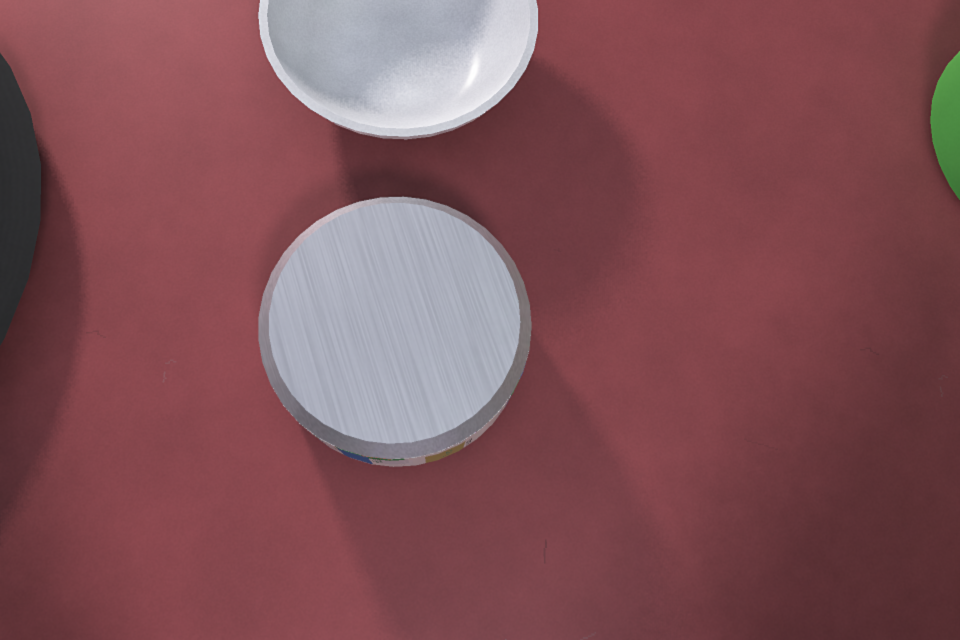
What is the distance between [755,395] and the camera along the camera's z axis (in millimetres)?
268

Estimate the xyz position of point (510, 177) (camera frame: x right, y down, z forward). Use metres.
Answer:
(0.012, -0.054, 0.286)

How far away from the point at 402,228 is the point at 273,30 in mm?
92

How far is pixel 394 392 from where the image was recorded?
22.6cm

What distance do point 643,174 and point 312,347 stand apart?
14.4 centimetres

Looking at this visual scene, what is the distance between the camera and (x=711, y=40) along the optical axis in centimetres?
30.8

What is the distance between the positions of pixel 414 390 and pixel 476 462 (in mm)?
44

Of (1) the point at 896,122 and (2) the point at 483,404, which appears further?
(1) the point at 896,122

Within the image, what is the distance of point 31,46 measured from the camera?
0.290 m

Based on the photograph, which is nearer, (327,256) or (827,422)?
(327,256)

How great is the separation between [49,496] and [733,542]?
0.741ft

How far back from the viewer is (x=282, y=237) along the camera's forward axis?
274mm

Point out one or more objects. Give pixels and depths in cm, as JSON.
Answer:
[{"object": "can", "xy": [395, 330], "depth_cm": 23.1}]

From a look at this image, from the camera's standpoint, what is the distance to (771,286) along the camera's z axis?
280mm

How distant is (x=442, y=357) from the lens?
22.9 cm

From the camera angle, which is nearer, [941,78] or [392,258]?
[392,258]

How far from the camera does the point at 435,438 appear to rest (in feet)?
0.732

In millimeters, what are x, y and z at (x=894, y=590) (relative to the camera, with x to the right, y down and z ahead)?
(139, 90, 252)
